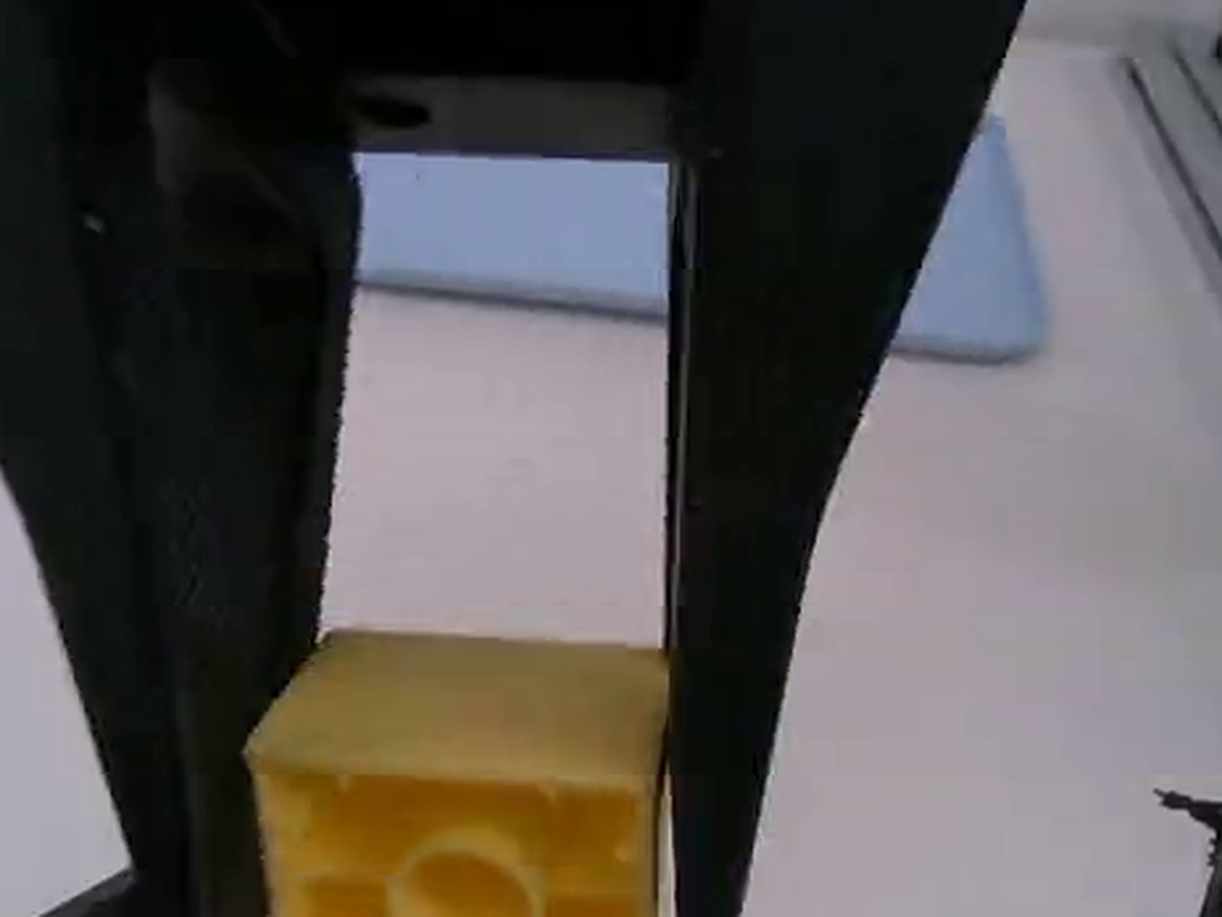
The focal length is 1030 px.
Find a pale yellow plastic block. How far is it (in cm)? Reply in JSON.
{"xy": [454, 786], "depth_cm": 7.6}
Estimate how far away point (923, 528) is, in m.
0.40
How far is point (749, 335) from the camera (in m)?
0.06
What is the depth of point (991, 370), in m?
0.48
